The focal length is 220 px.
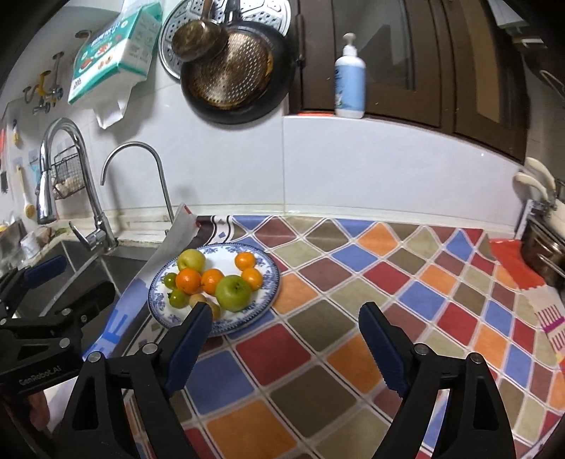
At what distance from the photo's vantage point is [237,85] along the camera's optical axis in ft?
0.981

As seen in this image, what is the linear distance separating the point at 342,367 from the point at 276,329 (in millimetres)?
97

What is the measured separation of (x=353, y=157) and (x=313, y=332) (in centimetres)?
32.5

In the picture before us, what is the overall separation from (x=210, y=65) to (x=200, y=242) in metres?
0.364

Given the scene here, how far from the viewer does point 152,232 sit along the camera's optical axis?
0.503 meters

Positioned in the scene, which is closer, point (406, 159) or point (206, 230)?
point (406, 159)

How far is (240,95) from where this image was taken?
312 mm

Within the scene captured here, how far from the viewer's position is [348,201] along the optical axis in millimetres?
440

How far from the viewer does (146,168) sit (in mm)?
442

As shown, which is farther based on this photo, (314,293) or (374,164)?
(374,164)

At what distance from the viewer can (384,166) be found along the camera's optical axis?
0.388 metres

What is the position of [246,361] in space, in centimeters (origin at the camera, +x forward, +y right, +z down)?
(22.4, -4.6, 13.9)

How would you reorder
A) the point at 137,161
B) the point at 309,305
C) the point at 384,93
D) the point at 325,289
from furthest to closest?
the point at 137,161, the point at 384,93, the point at 325,289, the point at 309,305

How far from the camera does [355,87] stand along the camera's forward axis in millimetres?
318

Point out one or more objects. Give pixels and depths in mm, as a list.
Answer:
- blue-and-white plate (263, 263): 369 mm

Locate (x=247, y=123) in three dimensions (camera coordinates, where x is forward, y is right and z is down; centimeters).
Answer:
(37.5, -7.5, -23.2)

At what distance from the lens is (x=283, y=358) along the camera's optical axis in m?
0.228

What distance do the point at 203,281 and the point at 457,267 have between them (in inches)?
18.80
